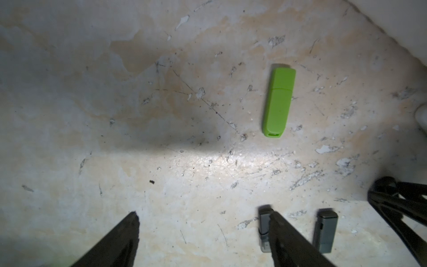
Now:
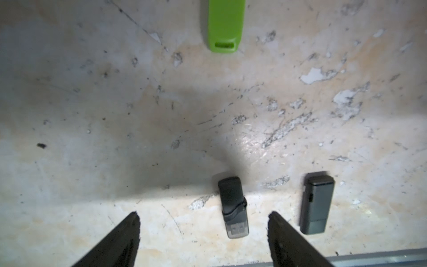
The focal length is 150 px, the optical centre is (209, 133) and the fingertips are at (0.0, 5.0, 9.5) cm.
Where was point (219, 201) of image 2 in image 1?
[257, 224]
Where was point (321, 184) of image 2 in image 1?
[328, 217]
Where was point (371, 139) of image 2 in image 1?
[362, 188]
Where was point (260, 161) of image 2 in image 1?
[287, 199]
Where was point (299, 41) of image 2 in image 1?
[316, 130]
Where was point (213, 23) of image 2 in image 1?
[269, 124]
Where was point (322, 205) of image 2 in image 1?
[329, 232]
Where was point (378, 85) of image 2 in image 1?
[365, 156]
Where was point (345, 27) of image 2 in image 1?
[343, 124]
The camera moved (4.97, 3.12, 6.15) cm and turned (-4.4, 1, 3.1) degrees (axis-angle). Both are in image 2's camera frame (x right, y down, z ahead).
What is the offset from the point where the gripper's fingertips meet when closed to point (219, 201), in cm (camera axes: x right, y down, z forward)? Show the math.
Same point in image 1: (257, 224)
Lens distortion: small
Corrected for the turn = (257, 224) rotated by (4.4, -1, -3.1) degrees = (257, 206)
Shift in x = 257 − 219 = 38 px
Pixels from centre = 257 − 209 = 48 px
Depth = (focal length × move right − pixels from centre × move ahead) / shift = (150 × 4.97 − 48 × 6.15) / 38 = (745.5 − 295.2) / 38 = 450.3 / 38 = 11.8 cm
Right of the camera ≈ 0.8 cm
Down from the camera ≈ 5.1 cm
Offset = (right, down, depth) − fingertips = (0.8, 5.1, 11.8) − (0.0, 5.0, 9.5) = (0.8, 0.1, 2.3) cm
Between the fingers? no
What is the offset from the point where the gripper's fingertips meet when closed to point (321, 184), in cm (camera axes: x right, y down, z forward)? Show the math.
Same point in image 1: (328, 217)
Lens distortion: small, but non-square pixels can throw off triangulation
Estimated depth ≈ 11.5 cm
Right of the camera ≈ 8.7 cm
Down from the camera ≈ 3.7 cm
Offset = (right, down, depth) − fingertips = (8.7, 3.7, 11.5) − (0.0, 5.0, 9.5) = (8.7, -1.3, 2.0) cm
Between the fingers? no
